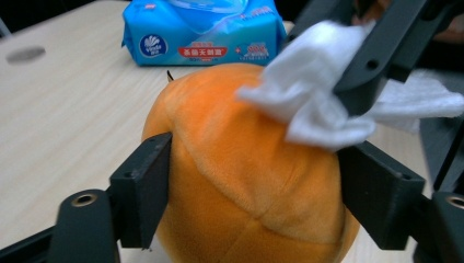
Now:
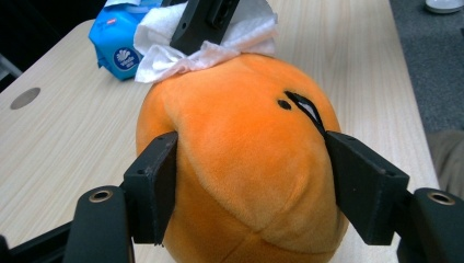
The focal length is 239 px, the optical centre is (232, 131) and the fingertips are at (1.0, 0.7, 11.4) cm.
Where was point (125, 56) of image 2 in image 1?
[153, 43]
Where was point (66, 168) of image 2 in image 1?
[62, 137]
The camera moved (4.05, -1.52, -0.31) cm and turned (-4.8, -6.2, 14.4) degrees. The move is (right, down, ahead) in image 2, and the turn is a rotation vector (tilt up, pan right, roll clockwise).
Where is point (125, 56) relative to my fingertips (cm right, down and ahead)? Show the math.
Same point in image 1: (153, 43)
Lens distortion: small
Corrected for the turn = (153, 43) rotated by (4.8, 6.2, -14.4) degrees = (157, 43)
Parallax in x = 157 − 125 = 32 px
Pixels from centre = 157 − 232 = -75 px
Depth = (focal length × move right − pixels from centre × move ahead) ÷ parallax = (239 × 4.05 − (-75) × (-0.31)) ÷ 32 = (967.95 − 23.25) ÷ 32 = 944.7 ÷ 32 = 29.5 cm
Right of the camera ≈ -13.3 cm
Down from the camera ≈ -9.4 cm
Offset = (right, down, depth) − fingertips = (-13.3, -9.4, 29.5) − (1.0, 0.7, 11.4) = (-14.3, -10.1, 18.1) cm
Between the fingers? no
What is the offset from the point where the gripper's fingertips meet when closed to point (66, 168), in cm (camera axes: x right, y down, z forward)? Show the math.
Same point in image 1: (62, 137)
Lens distortion: small
Corrected for the turn = (62, 137) rotated by (4.8, 6.2, -14.4) degrees = (103, 153)
Parallax in x = 103 − 66 = 37 px
Pixels from centre = 103 − 232 = -129 px
Depth = (focal length × move right − pixels from centre × move ahead) ÷ parallax = (239 × 4.05 − (-129) × (-0.31)) ÷ 37 = (967.95 − 39.99) ÷ 37 = 927.96 ÷ 37 = 25.1 cm
Right of the camera ≈ -17.7 cm
Down from the camera ≈ 3.9 cm
Offset = (right, down, depth) − fingertips = (-17.7, 3.9, 25.1) − (1.0, 0.7, 11.4) = (-18.7, 3.2, 13.7) cm
Between the fingers? no
